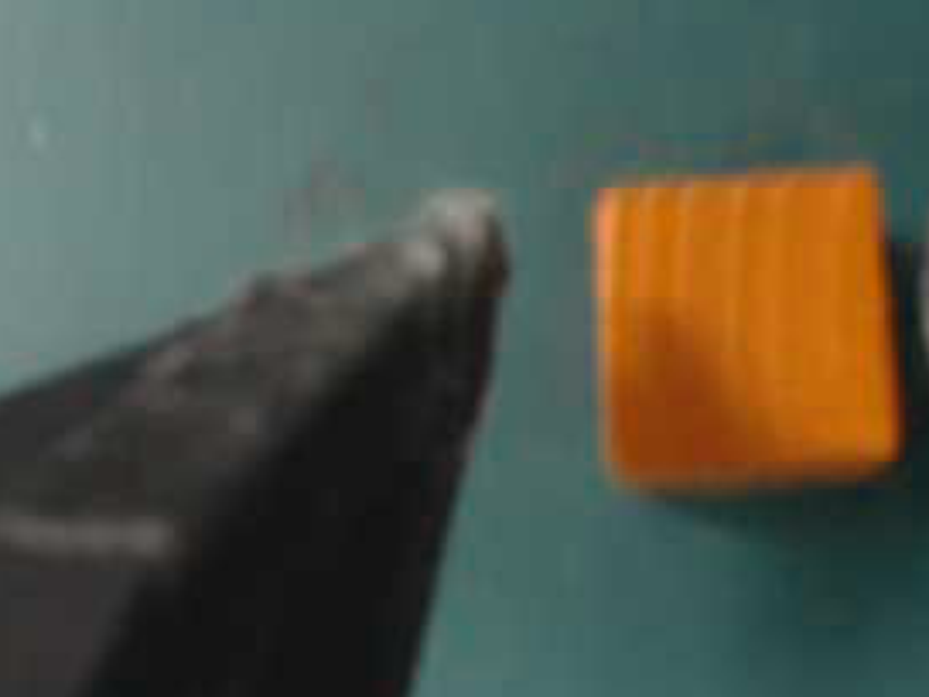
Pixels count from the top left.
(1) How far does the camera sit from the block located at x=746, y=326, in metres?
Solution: 0.182
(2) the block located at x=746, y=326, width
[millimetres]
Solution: 25
